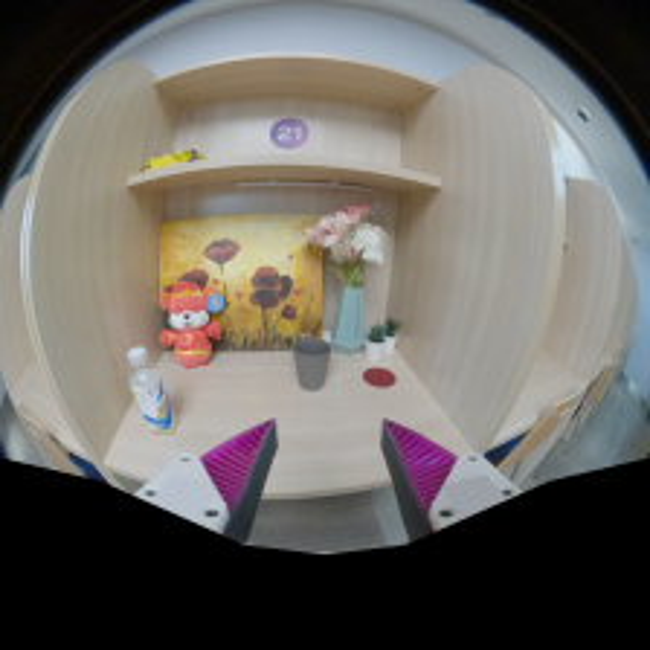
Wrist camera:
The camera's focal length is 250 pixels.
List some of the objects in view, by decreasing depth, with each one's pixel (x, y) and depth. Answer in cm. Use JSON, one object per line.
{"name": "small potted plant", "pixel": [393, 326], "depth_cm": 74.9}
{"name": "small potted plant", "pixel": [375, 335], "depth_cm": 72.3}
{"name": "flower painting", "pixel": [268, 277], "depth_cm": 69.8}
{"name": "teal vase", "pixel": [349, 329], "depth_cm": 69.8}
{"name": "red round coaster", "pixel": [378, 378], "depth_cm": 64.6}
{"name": "red plush toy", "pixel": [190, 309], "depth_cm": 58.8}
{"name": "pink and white flower", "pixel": [329, 230], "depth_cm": 58.3}
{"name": "gray cup", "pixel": [311, 355], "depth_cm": 53.6}
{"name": "yellow toy", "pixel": [190, 155], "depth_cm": 41.7}
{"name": "plastic bottle", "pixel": [149, 393], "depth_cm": 35.6}

